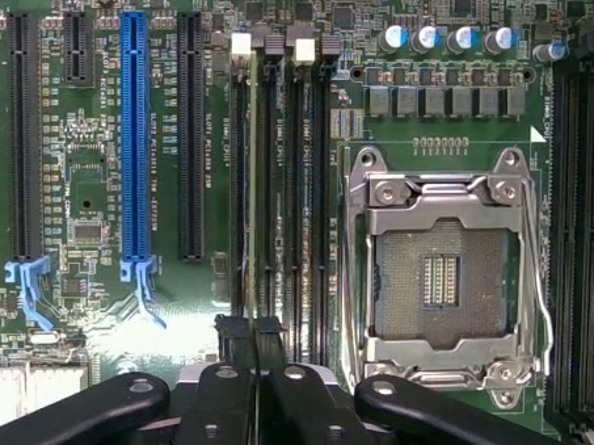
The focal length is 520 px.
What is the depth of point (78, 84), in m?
0.189
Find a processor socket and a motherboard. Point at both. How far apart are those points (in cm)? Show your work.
Processor socket: pixel (443, 284), depth: about 19.8 cm
Motherboard: pixel (126, 130), depth: about 18.9 cm
Gap across the image: about 13.4 cm
Depth gap = 19.8 - 18.9 = 0.9 cm
Distance = sqrt(gap across the image^2 + depth gap^2) = sqrt(13.4^2 + 0.9^2) = 13.4 cm
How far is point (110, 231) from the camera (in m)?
0.197
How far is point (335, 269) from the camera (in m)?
0.198
